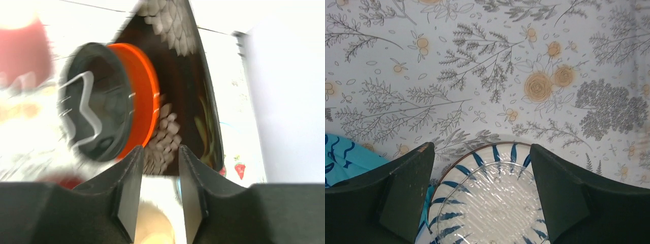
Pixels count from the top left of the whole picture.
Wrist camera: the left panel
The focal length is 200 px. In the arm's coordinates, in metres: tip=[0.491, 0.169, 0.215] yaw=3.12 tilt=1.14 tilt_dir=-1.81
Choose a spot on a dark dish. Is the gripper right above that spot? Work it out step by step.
Dark dish: at (96, 117)
Going straight down, the gripper lands at: (111, 160)
Offset right in the picture ≈ -0.035 m
Offset up in the picture ≈ 0.048 m
Picture right, in the arm's axes = (cos(yaw), sin(yaw)) = (cos(3.12), sin(3.12)) = (-1.000, 0.022)
Picture up, in the arm's axes = (-sin(yaw), cos(yaw)) = (-0.022, -1.000)
Move = offset right × picture right + offset up × picture up = -0.035 × (-1.000, 0.022) + 0.048 × (-0.022, -1.000) = (0.034, -0.049) m
Goal = tip + move = (0.491, 0.169) + (0.034, -0.049) = (0.525, 0.120) m
Length of the move = √(0.034² + (-0.049)²) = 0.060 m
Lined up (within 0.02 m)? 0.060 ≥ 0.02, so no
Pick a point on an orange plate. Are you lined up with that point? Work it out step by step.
Orange plate: at (147, 111)
Going straight down, the gripper lands at: (111, 160)
Offset right in the picture ≈ 0.014 m
Offset up in the picture ≈ 0.049 m
Picture right, in the arm's axes = (cos(yaw), sin(yaw)) = (cos(3.12), sin(3.12)) = (-1.000, 0.022)
Picture up, in the arm's axes = (-sin(yaw), cos(yaw)) = (-0.022, -1.000)
Move = offset right × picture right + offset up × picture up = 0.014 × (-1.000, 0.022) + 0.049 × (-0.022, -1.000) = (-0.015, -0.049) m
Goal = tip + move = (0.491, 0.169) + (-0.015, -0.049) = (0.476, 0.120) m
Length of the move = √((-0.015)² + (-0.049)²) = 0.051 m
Lined up (within 0.02 m)? 0.051 ≥ 0.02, so no
